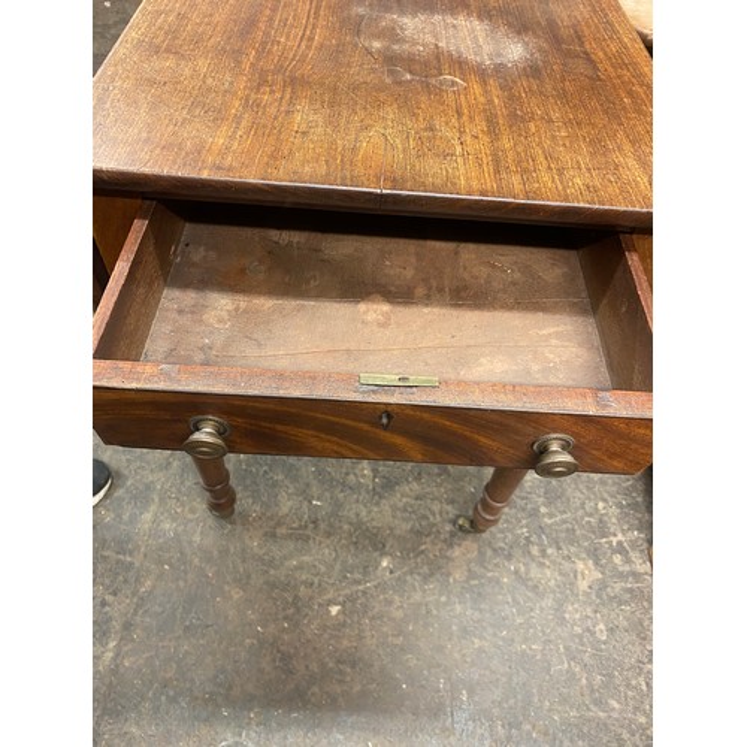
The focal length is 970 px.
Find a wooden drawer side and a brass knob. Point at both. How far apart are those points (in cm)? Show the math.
Wooden drawer side: pixel (136, 284), depth ≈ 93.5 cm
Brass knob: pixel (206, 438), depth ≈ 84.0 cm
Difference in the image plane ≈ 16.5 cm
Depth difference = 93.5 - 84.0 = 9.5 cm
Distance = √(difference in the image plane² + depth difference²) = √(16.5² + 9.5²) = 19.0 cm
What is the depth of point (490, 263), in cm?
107.4
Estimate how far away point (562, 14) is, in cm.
107.3
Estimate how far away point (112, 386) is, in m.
0.805
